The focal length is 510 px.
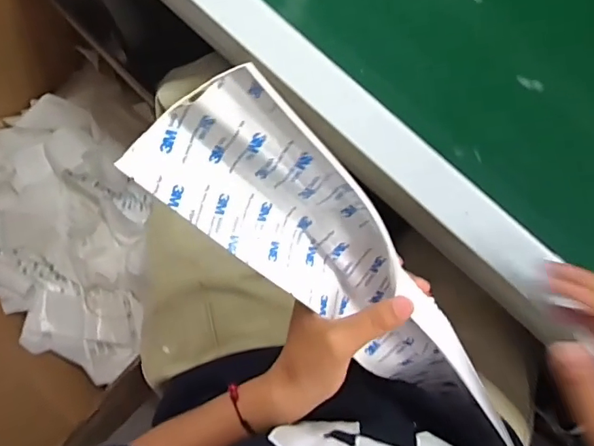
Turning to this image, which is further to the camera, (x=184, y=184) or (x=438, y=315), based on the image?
(x=438, y=315)

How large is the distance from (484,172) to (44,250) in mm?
941

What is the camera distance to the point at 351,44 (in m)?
1.230

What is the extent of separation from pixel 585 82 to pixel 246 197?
0.846 meters

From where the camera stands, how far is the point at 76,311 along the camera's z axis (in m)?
0.877

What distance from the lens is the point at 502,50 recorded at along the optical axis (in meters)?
1.006

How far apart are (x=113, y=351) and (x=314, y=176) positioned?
749mm

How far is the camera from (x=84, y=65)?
0.939m

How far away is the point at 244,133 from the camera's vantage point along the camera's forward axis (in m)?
0.253

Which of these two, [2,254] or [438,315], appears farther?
[2,254]

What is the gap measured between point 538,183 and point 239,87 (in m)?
1.033

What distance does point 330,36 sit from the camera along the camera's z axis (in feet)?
4.007

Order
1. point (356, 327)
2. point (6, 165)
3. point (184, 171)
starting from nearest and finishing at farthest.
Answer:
point (184, 171) → point (356, 327) → point (6, 165)

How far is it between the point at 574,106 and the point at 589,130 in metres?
0.050

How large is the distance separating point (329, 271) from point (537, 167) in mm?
913

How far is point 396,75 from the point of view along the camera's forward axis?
1.210m

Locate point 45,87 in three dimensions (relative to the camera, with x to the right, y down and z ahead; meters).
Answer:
(-0.485, -0.261, 0.920)

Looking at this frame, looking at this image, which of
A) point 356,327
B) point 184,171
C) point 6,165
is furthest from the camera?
point 6,165

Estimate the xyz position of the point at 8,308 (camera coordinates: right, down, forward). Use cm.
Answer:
(-49.2, 14.2, 84.3)

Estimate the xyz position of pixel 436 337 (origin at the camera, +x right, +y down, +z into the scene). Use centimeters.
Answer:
(8.5, 7.0, 33.1)

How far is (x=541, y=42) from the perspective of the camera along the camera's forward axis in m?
0.936

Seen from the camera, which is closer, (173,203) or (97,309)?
(173,203)

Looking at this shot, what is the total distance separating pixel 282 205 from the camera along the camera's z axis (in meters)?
0.305
